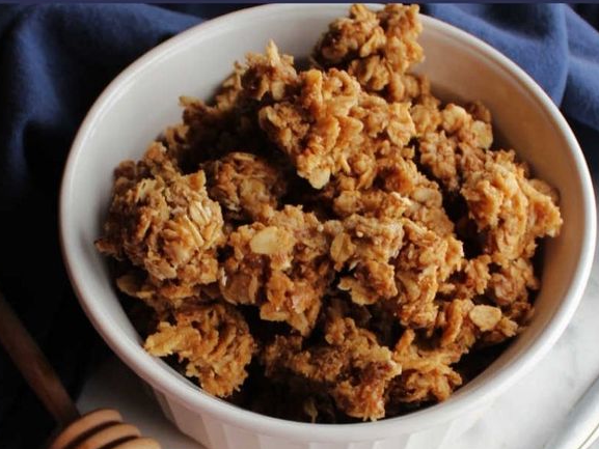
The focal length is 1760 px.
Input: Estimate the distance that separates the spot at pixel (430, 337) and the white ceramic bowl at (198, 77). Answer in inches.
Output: ~4.4 inches
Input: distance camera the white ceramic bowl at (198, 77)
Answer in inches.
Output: That's 20.7 inches.
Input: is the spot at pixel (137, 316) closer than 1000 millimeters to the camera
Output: yes
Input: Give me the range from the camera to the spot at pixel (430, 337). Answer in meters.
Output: Roughly 0.472 meters.
